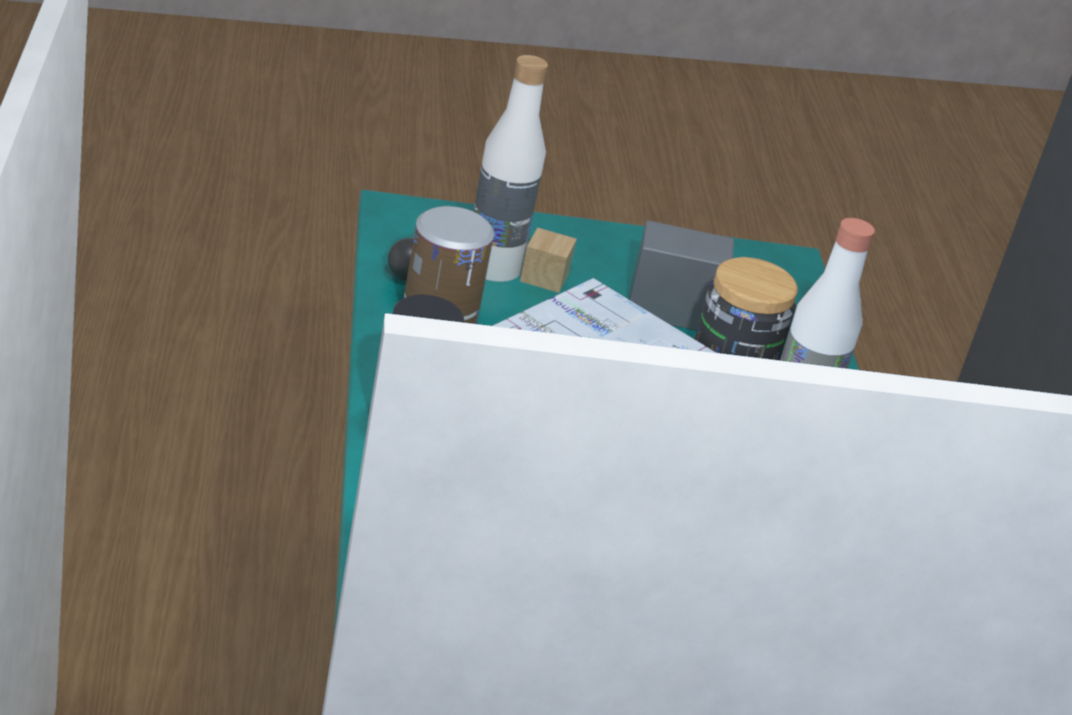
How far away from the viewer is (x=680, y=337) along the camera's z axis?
173.2 centimetres

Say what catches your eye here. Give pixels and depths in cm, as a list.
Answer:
- block (677, 271): 183.5 cm
- bottle (513, 171): 181.0 cm

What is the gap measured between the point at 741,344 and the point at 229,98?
7.796 feet

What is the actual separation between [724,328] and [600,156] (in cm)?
227.7

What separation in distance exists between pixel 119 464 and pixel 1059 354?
150.7 centimetres

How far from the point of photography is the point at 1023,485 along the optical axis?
1177 millimetres

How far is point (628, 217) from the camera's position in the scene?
147.98 inches

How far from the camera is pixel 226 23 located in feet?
13.662

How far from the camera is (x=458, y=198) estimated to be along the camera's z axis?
3.701 m

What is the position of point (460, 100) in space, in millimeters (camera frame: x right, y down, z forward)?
(-166, -561, 4055)

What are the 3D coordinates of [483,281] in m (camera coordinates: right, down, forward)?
(-0.050, -0.072, 1.761)

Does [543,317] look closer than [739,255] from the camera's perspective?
Yes

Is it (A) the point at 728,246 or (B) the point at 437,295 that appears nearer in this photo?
(B) the point at 437,295

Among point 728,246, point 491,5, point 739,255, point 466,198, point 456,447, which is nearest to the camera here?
point 456,447

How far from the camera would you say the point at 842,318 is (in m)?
1.643

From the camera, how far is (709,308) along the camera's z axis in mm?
1723

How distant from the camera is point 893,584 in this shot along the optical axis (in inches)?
48.02

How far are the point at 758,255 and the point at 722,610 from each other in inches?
33.47
